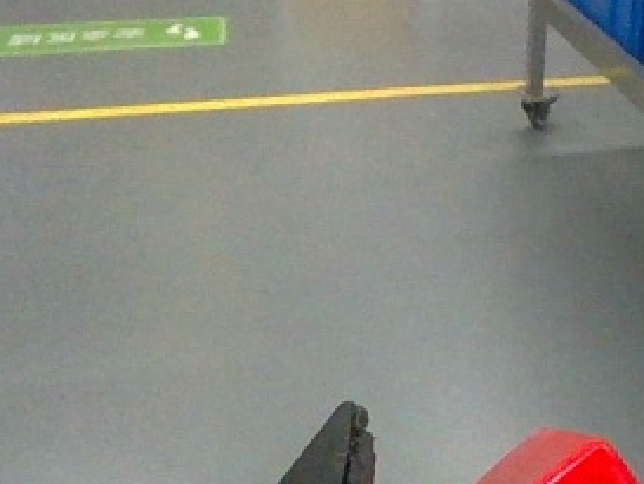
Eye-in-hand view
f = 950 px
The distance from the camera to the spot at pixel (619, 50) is 76 inches.
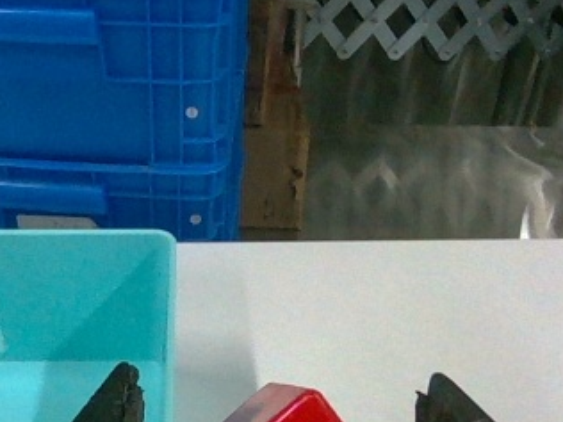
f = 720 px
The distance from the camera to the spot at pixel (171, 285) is 15 inches.
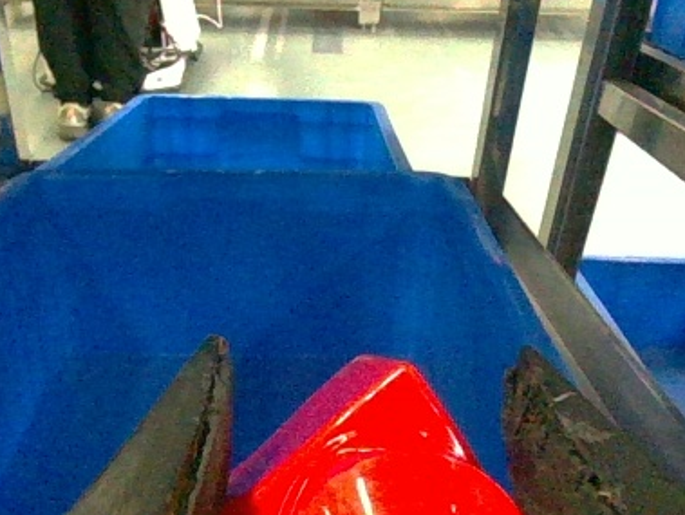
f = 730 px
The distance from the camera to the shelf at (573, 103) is 36 inches.
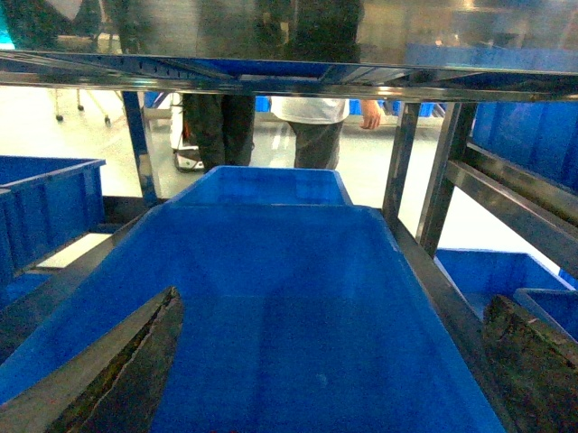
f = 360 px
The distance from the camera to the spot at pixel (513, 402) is 3 inches.
